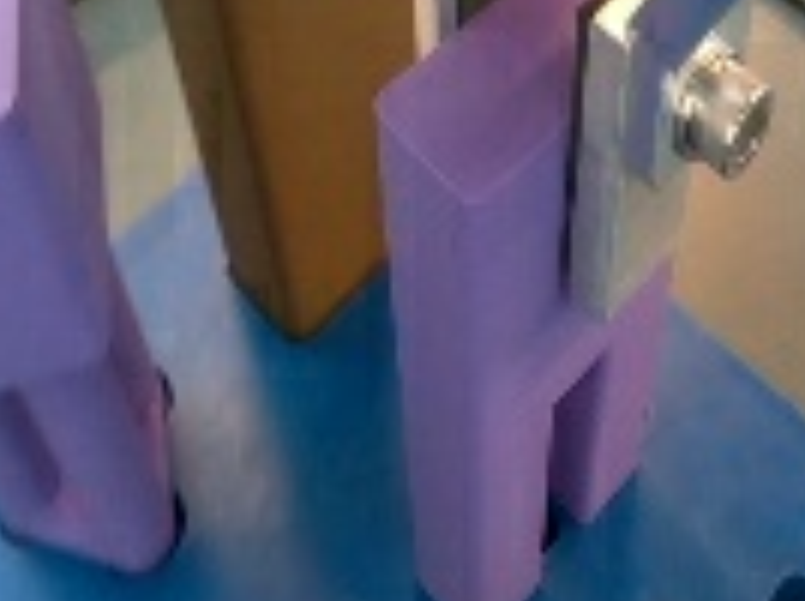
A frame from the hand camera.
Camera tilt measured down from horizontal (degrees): 49
